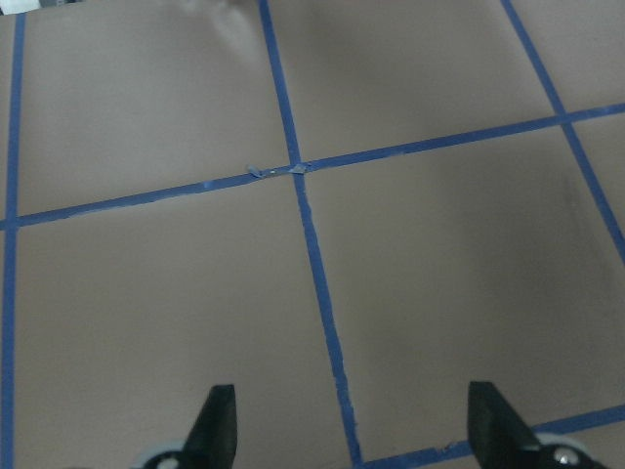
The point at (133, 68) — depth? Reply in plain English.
43.2cm, roughly.

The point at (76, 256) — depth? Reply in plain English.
36.8cm, roughly.

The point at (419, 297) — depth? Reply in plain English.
34.9cm, roughly.

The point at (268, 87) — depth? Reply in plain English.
42.1cm, roughly.

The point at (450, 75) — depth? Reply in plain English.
42.1cm, roughly.

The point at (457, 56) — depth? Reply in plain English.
42.9cm, roughly.

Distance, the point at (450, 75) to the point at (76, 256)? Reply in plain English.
Looks like 36.4cm.

